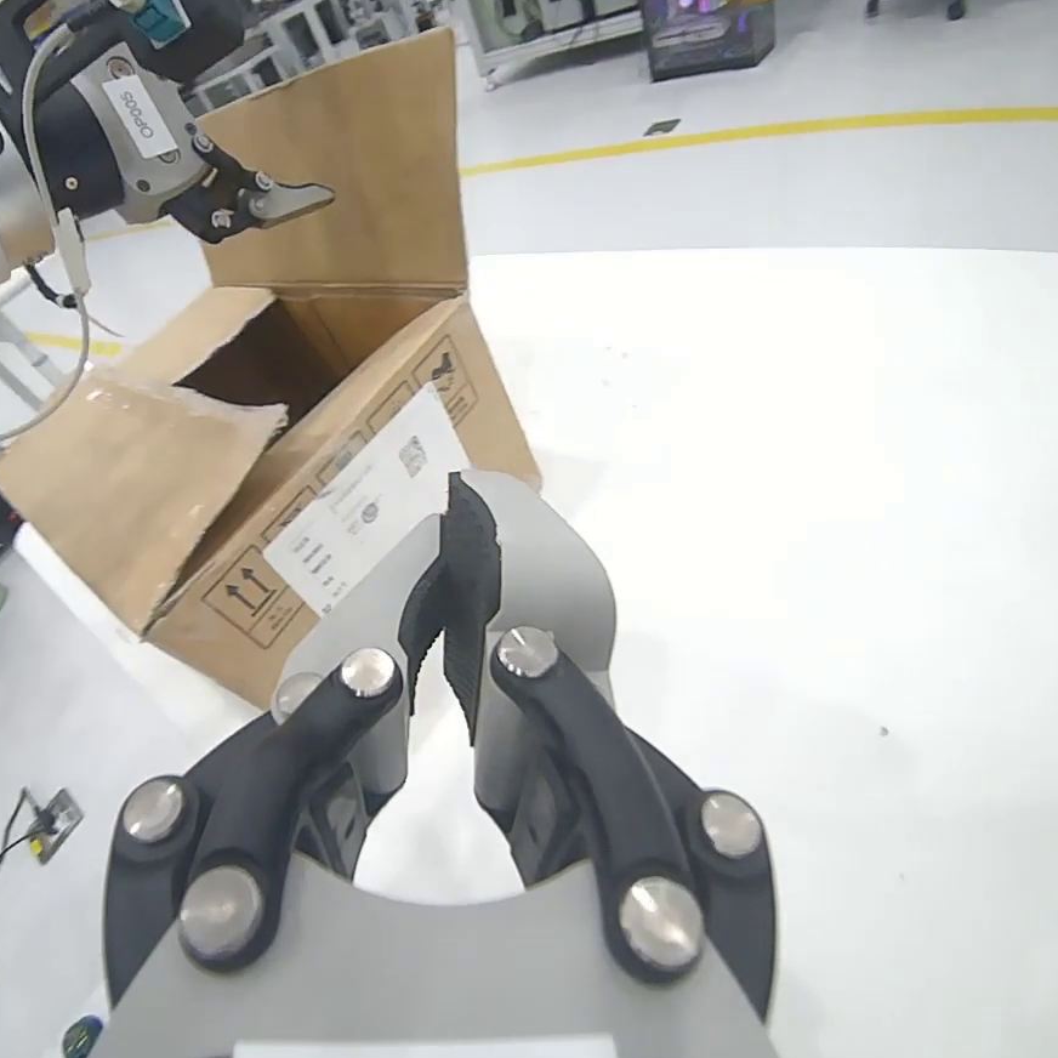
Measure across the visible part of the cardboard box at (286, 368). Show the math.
Actual span ≈ 27.7 cm
Edge pixels: (59, 553), (463, 226)
Span in pixels = √((463 - 59)² + (553 - 226)²) = 520 px
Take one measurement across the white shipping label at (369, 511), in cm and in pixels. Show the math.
Actual span ≈ 12.3 cm
Edge pixels: (293, 587), (453, 428)
Span in pixels = √((453 - 293)² + (587 - 428)²) = 226 px
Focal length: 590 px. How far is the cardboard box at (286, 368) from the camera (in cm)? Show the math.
Distance = focal length · actual span / span in pixels = 590 · 27.7 / 520 = 31.4 cm
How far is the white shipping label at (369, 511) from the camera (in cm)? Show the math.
Distance = focal length · actual span / span in pixels = 590 · 12.3 / 226 = 32.1 cm
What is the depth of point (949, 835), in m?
0.221
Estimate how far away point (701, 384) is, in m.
0.430
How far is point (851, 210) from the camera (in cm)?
145.2
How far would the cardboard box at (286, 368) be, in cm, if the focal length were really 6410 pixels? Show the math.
Distance = focal length · actual span / span in pixels = 6410 · 27.7 / 520 = 341.5 cm
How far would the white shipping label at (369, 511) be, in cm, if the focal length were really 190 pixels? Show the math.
Distance = focal length · actual span / span in pixels = 190 · 12.3 / 226 = 10.3 cm
